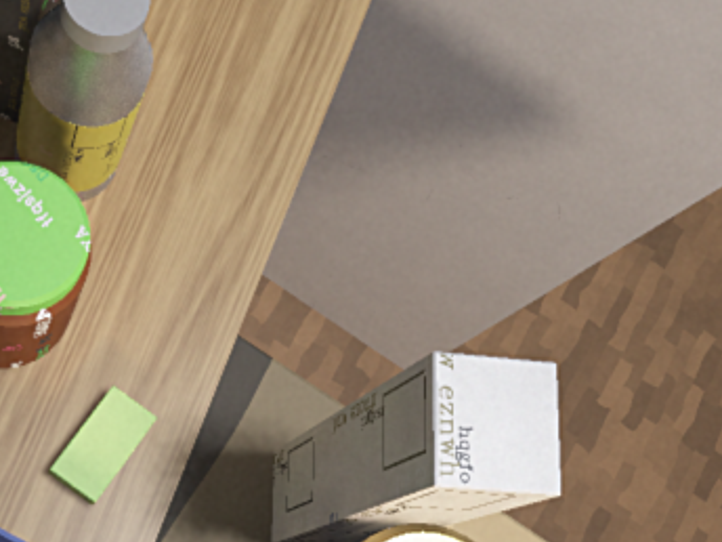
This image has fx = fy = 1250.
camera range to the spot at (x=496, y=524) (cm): 57.5
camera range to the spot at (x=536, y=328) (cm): 147.9
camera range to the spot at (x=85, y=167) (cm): 51.4
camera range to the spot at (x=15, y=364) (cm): 51.3
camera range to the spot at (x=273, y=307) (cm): 138.3
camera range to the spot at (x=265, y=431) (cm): 55.3
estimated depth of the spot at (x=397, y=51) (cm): 93.0
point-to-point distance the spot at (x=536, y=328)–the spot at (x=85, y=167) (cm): 102.1
